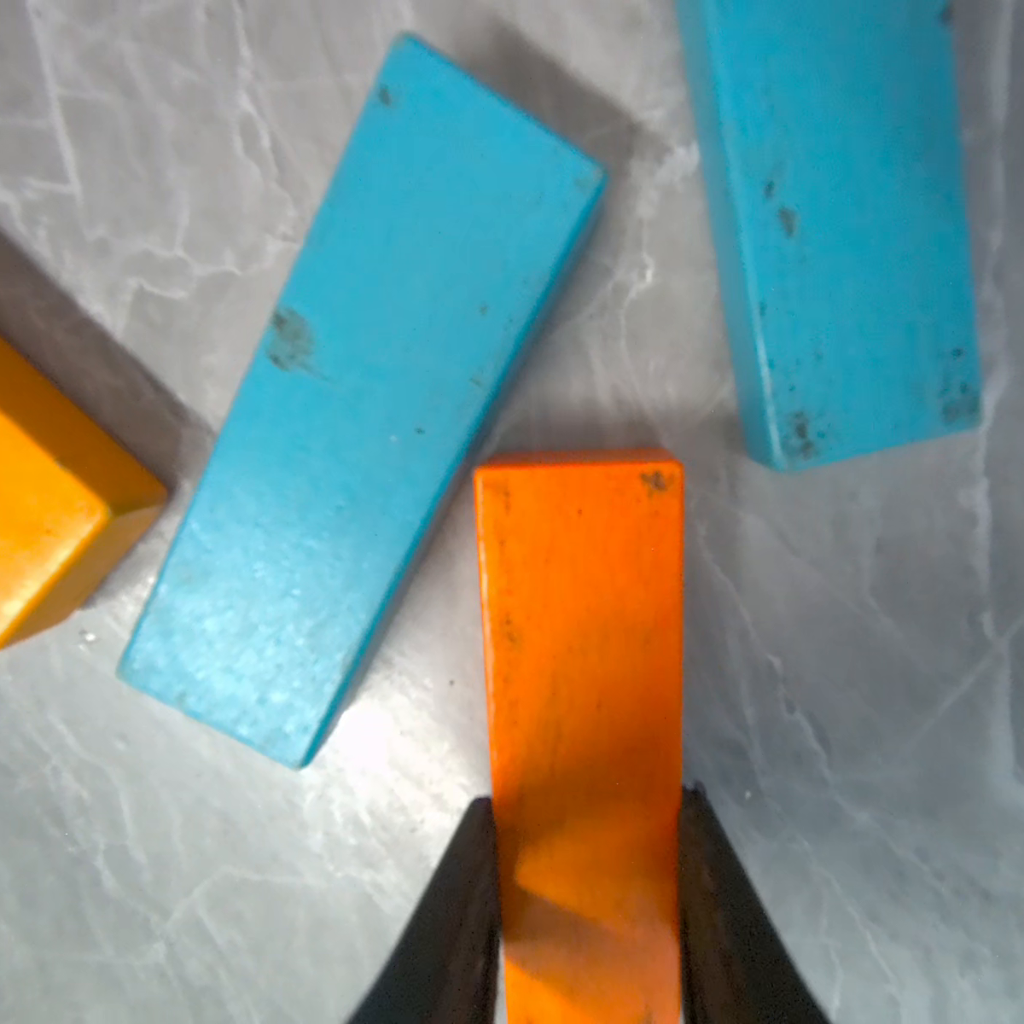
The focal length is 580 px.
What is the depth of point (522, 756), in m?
0.085
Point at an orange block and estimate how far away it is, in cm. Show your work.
Location: (578, 517)
Opposite edges: (490, 737), (681, 737)
Apparent span = 681 − 490 = 191 px
Real span ≈ 2.8 cm
Depth = focal length × real span ÷ apparent span = 580 × 2.8 ÷ 191 = 8.5 cm
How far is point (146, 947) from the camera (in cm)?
10.8
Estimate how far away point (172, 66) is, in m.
0.082
